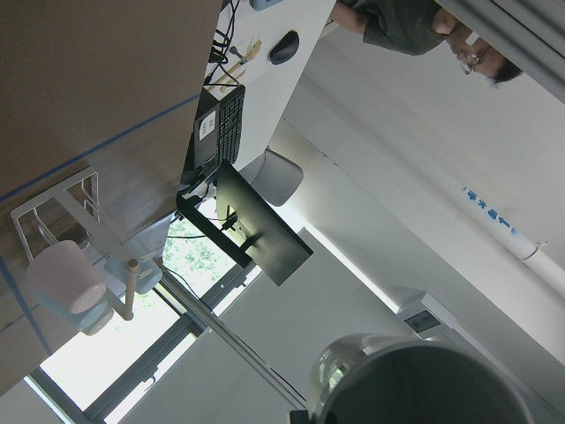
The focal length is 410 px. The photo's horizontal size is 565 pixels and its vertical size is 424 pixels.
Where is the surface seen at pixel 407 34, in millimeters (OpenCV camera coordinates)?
(461, -669, 1520)

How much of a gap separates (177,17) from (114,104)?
147 millimetres

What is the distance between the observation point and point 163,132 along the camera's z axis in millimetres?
738

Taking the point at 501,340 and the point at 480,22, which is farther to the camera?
the point at 501,340

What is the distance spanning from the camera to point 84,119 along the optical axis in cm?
54.4

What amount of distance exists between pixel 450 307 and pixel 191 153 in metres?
2.028

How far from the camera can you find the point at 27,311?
82.9cm

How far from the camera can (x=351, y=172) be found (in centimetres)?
236.2

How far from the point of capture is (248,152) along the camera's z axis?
5.312 feet

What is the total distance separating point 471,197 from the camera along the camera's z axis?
2.366m

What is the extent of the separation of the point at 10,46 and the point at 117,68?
150mm

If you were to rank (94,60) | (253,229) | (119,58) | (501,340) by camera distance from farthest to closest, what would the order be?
(501,340) > (253,229) > (119,58) > (94,60)

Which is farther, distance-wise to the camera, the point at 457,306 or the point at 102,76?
the point at 457,306

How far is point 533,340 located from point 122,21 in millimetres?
2500

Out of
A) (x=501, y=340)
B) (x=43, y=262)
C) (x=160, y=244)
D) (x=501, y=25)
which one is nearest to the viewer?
(x=501, y=25)

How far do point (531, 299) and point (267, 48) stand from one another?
2107 millimetres

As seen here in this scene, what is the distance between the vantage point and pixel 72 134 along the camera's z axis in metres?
0.549

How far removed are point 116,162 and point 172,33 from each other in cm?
24.2

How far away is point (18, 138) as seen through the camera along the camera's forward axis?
0.475 meters

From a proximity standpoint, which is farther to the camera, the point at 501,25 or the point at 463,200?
the point at 463,200

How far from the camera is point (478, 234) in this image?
7.912ft

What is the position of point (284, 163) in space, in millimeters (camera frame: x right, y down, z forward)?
(10, -283, 2302)

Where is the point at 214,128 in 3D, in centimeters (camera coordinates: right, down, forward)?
(-16.9, -21.1, 101.0)
